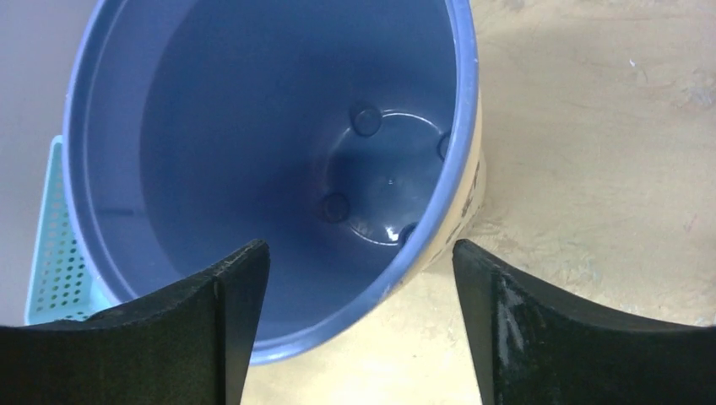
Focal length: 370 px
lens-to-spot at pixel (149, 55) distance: 25 centimetres
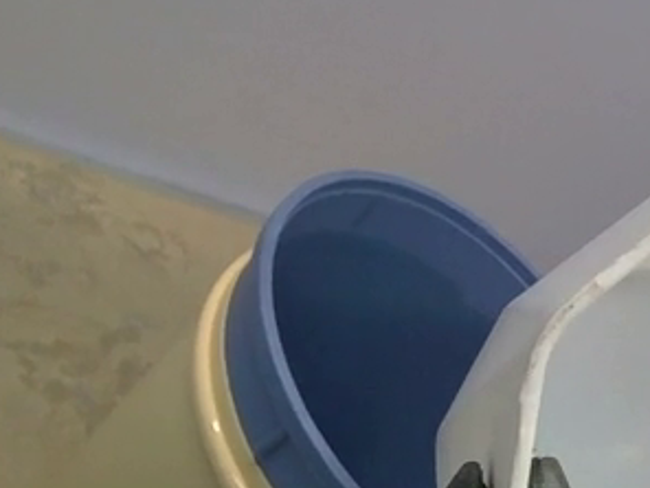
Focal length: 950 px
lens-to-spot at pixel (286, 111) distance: 84 centimetres
